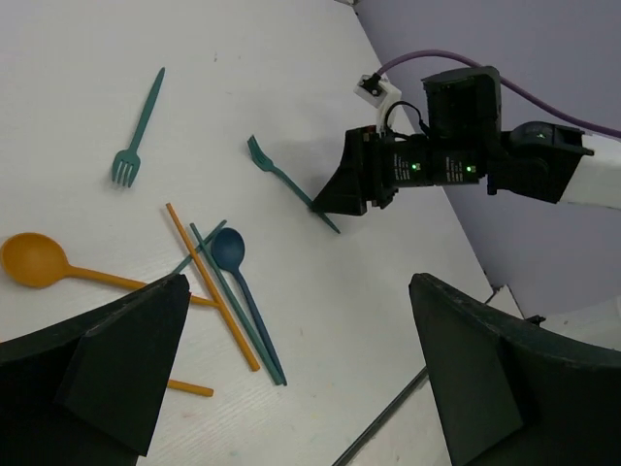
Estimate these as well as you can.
Q: If I tell the robot to shift its gripper leftward in the camera frame, will that help it reach the orange utensil at (33, 259)?
A: Yes.
Q: Wiping the photo from its left edge toward its right edge, which gets reached sooner, the blue spoon at (227, 245) or the orange utensil at (33, 259)?
A: The orange utensil.
